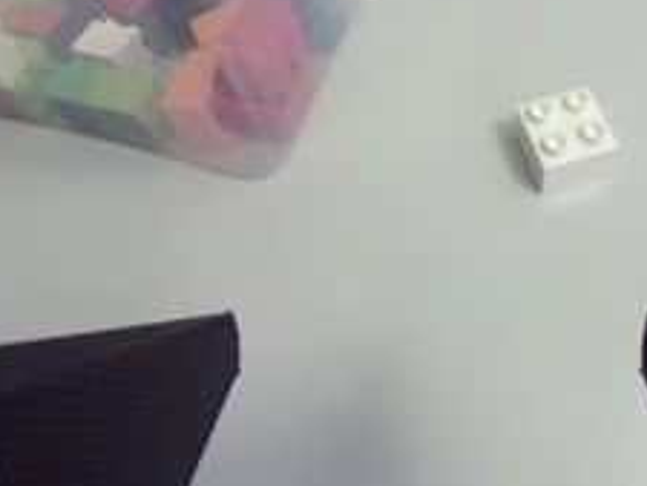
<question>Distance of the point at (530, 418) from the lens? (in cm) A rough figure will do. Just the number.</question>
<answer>21</answer>
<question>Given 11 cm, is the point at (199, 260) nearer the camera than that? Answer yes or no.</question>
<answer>No.</answer>
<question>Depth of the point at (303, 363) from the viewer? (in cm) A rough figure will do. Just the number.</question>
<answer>24</answer>
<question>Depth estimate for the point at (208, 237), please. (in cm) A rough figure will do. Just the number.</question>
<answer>27</answer>
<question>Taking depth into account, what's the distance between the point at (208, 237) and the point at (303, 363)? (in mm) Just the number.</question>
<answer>70</answer>
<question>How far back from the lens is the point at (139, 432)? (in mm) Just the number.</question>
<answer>80</answer>
